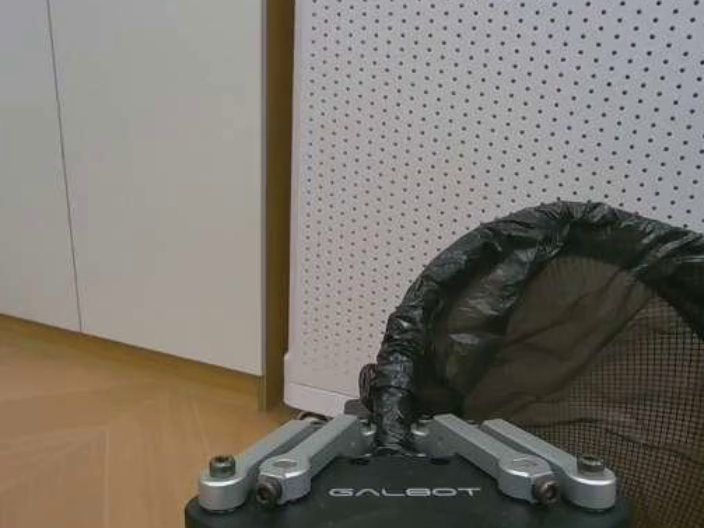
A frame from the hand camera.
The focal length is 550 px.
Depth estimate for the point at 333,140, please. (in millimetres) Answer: 737
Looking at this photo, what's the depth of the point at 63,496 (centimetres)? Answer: 72.5
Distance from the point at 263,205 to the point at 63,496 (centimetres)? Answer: 48.2
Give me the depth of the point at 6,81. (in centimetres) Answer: 97.6
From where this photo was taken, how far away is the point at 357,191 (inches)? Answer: 29.1
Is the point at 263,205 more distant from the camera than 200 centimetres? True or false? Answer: false
